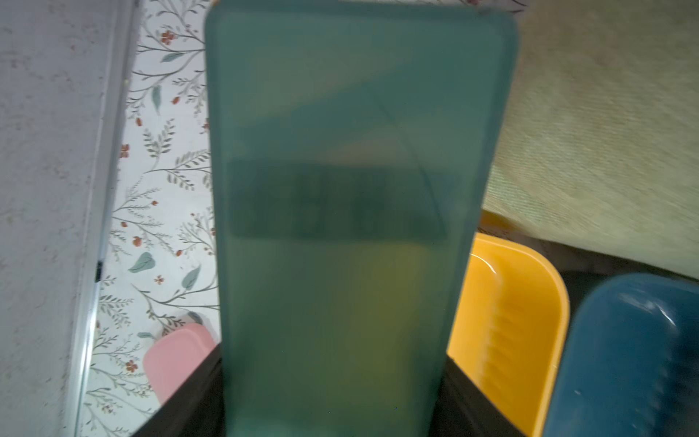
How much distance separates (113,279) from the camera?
0.933ft

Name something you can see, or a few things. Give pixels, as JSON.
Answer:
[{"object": "dark green pencil case", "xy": [359, 226]}]

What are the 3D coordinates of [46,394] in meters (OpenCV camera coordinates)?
(-0.379, 0.222, 0.321)

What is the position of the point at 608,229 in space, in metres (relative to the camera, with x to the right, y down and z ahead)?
(0.167, 0.007, 0.147)

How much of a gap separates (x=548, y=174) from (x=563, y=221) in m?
0.04

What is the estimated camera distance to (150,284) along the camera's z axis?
28.1 centimetres

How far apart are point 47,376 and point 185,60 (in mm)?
420

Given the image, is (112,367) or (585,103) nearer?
(585,103)

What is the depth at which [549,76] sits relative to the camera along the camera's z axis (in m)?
0.12

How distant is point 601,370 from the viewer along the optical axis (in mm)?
234

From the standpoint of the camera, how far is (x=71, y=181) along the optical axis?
12.16 inches

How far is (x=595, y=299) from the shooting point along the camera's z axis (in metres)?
0.19

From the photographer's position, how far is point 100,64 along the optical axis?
319 mm

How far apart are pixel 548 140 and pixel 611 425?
0.29 meters

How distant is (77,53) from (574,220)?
52.1cm

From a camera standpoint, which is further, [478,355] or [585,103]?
[478,355]

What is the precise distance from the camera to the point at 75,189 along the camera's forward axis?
0.32 meters

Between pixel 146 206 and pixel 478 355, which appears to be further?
pixel 146 206
